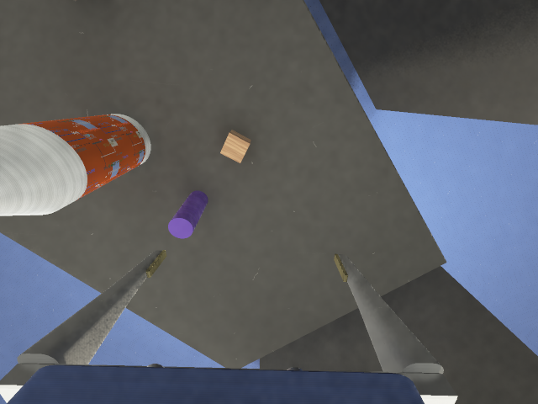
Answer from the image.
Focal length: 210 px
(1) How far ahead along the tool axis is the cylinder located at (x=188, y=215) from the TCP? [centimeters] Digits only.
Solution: 12.9
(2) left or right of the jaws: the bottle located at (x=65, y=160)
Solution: left
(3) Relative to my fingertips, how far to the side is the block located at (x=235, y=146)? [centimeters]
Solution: left by 3.2
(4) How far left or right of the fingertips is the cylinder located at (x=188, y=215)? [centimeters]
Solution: left by 8.5
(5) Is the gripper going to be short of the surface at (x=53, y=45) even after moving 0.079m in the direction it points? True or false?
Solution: True
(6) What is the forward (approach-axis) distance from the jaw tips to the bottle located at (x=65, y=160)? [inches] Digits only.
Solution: 2.4
